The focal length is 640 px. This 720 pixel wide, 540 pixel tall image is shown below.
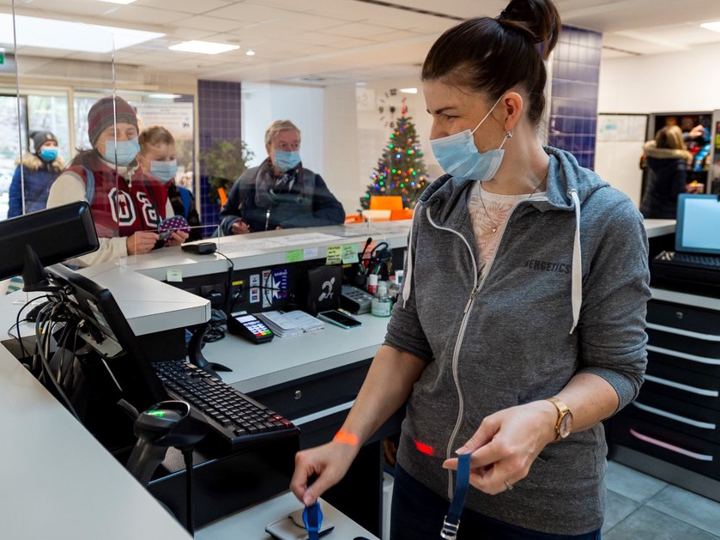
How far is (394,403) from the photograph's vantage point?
122 centimetres

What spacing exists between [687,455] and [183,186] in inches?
99.3

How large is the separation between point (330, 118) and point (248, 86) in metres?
0.61

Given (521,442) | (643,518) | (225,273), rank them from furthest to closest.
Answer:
1. (643,518)
2. (225,273)
3. (521,442)

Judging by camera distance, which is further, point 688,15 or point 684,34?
point 684,34

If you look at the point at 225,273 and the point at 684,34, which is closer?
the point at 225,273

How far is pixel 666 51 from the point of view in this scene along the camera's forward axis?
8.30m

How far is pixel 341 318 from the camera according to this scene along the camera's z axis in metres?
2.42

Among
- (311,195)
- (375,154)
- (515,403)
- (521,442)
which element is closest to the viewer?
(521,442)

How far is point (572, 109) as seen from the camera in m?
6.33

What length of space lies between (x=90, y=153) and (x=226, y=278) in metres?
0.77

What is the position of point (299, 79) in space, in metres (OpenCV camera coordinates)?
(-0.38, -1.22, 4.06)

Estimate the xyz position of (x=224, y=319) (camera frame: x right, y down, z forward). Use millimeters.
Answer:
(-444, 163, 2077)

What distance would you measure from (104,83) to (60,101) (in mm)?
4293

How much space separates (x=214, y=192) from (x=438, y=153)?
2.09 metres

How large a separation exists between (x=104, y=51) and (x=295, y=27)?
2.49 metres

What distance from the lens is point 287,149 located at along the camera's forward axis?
3251 millimetres

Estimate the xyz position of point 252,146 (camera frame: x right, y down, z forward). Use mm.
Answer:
(-554, -638, 3278)

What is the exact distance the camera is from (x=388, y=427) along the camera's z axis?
7.11 feet

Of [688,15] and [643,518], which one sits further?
[688,15]

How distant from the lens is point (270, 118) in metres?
3.39

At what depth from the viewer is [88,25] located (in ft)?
20.9

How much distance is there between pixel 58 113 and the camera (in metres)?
7.99
